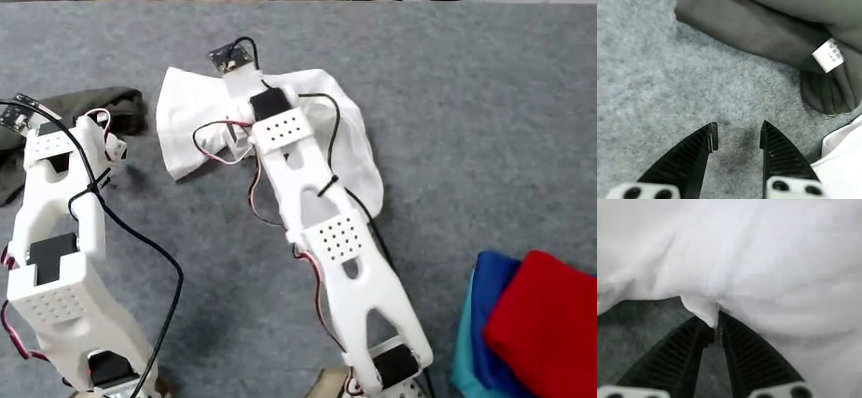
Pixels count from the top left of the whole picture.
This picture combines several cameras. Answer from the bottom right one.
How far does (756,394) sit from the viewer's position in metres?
0.09

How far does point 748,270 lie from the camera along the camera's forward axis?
5.36 inches

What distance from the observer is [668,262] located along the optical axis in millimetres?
140

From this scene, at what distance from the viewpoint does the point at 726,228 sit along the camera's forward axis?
13.7 centimetres

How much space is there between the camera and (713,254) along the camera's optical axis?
0.451 ft

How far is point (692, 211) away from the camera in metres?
0.14

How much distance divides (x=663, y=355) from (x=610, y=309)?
61 mm

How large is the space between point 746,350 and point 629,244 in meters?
0.09

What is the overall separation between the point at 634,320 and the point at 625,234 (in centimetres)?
5.3

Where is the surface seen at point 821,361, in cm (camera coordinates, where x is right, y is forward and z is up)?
(5.4, 13.9, -3.7)

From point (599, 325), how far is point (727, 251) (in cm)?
8.7

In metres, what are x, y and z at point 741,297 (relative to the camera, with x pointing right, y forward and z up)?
(0.007, 0.140, 0.001)

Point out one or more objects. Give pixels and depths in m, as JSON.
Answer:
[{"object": "white shirt", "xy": [775, 243], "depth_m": 0.136}]

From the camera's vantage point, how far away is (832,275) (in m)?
0.14

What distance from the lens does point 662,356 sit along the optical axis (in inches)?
4.18
